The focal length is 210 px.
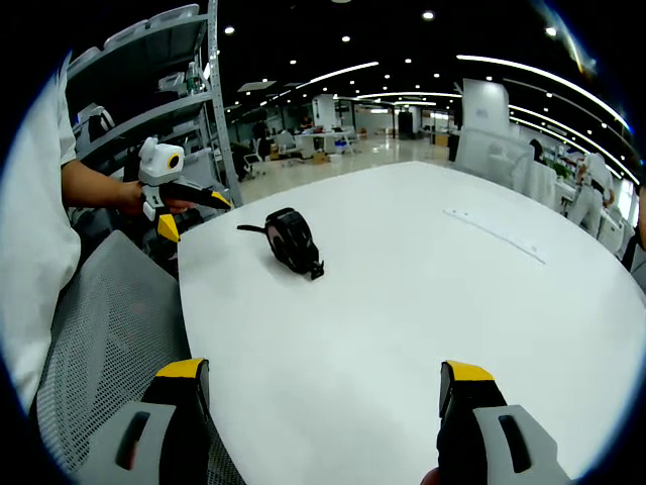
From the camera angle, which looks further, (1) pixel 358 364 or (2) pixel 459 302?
(2) pixel 459 302

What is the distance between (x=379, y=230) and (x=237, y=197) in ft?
3.11

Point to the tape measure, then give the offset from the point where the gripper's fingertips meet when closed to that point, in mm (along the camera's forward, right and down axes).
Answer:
(291,238), offset (177, -54, -86)

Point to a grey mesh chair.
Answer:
(111, 333)

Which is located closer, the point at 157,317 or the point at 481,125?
the point at 157,317

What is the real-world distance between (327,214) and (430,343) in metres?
0.35

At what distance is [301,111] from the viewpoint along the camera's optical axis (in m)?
5.30

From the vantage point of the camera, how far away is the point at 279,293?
0.921 ft

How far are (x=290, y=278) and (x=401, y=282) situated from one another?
0.16 meters

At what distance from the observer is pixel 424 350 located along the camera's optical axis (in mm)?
190

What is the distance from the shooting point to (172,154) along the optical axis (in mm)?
253

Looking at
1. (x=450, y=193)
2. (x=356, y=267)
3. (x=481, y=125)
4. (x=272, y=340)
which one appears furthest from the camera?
(x=481, y=125)

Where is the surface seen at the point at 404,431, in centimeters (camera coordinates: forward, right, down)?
(12.7, 6.6, 15.0)

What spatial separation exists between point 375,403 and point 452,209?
45.0 cm

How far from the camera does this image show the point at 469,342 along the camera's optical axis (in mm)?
184

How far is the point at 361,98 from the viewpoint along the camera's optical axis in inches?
198.38

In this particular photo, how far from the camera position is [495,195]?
1.643 ft

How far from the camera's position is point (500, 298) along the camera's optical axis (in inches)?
8.63

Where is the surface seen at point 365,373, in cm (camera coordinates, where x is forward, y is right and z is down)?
(18.1, 3.8, 11.2)
